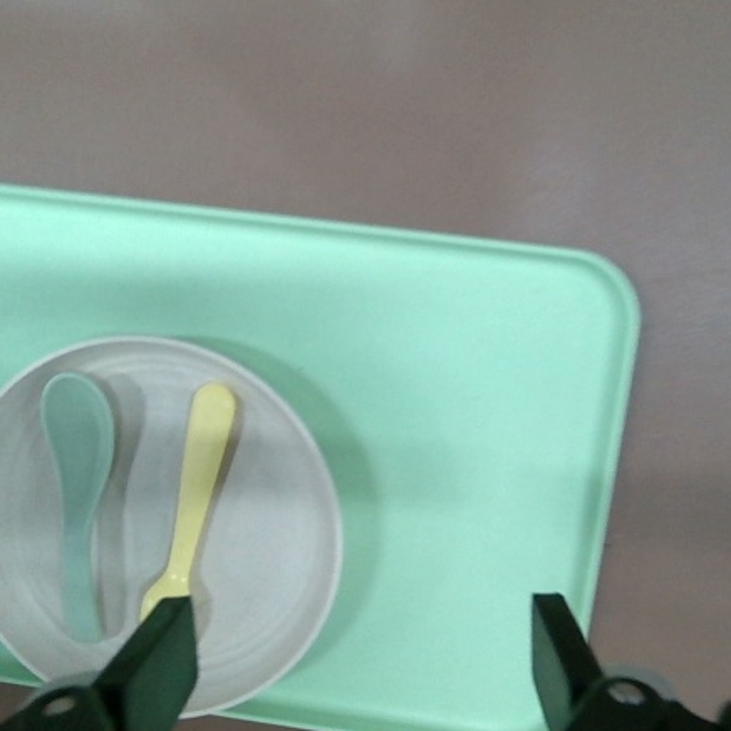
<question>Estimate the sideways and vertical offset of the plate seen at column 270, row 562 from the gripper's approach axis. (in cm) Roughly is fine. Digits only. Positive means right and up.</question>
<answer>(-6, -6)</answer>
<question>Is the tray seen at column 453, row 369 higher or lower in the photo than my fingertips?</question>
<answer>higher</answer>
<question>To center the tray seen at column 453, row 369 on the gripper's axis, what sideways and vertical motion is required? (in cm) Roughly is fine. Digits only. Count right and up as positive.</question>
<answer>(+4, +4)</answer>
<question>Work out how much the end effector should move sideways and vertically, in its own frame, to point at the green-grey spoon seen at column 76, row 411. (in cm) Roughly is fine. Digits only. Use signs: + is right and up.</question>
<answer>(-16, +2)</answer>
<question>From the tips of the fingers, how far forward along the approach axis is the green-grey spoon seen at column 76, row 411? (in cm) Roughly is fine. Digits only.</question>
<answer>18</answer>
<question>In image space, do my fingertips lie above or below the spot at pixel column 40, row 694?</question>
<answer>above</answer>
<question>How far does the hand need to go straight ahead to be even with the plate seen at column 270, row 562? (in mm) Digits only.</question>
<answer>175</answer>
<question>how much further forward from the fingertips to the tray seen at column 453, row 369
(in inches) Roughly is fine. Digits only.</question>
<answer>7</answer>
